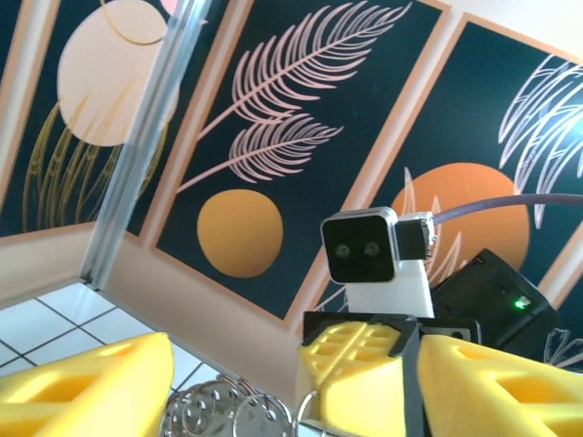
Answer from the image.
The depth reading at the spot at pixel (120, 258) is 0.779 m.
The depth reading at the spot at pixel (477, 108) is 0.580 m.
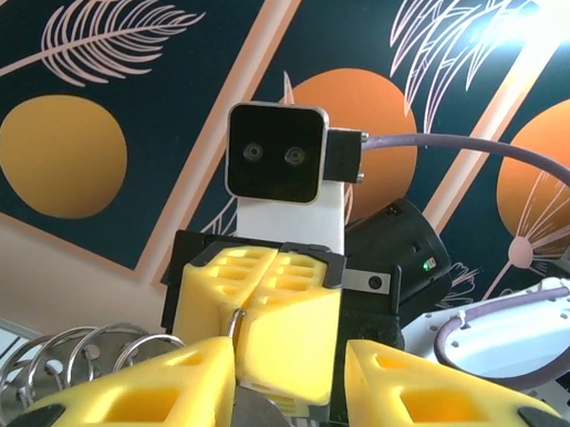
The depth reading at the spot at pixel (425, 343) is 0.314 m.
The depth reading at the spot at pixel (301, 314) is 0.119 m.
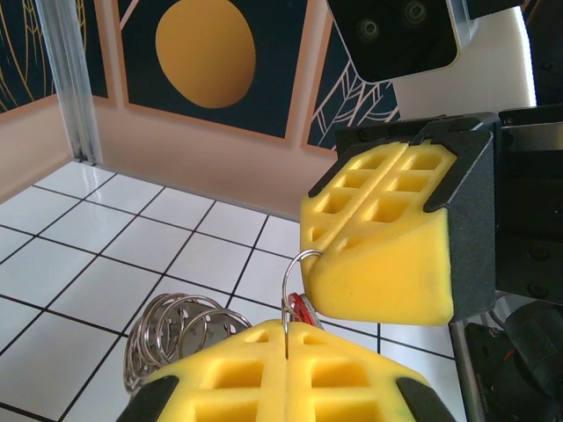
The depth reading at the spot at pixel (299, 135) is 0.623 m.
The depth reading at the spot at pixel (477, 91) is 0.134 m.
